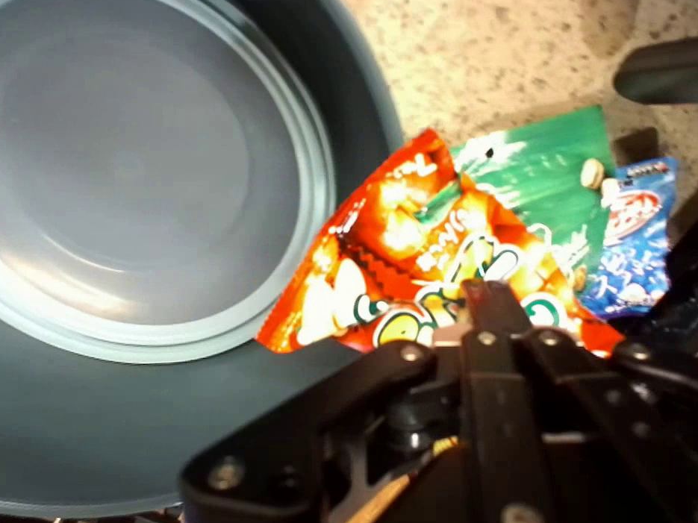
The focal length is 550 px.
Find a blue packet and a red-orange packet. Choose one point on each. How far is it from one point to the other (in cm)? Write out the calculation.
Blue packet: pixel (628, 281), depth ≈ 37.6 cm
Red-orange packet: pixel (419, 233), depth ≈ 16.7 cm
Gap in the image plane ≈ 15.6 cm
Depth gap = 37.6 - 16.7 = 20.9 cm
Total distance = √(gap in the image plane² + depth gap²) = √(15.6² + 20.9²) = 26.1 cm
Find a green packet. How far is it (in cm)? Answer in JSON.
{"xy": [522, 162], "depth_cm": 33.3}
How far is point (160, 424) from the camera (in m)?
0.289
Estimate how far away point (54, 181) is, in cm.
31.3
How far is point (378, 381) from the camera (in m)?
0.110
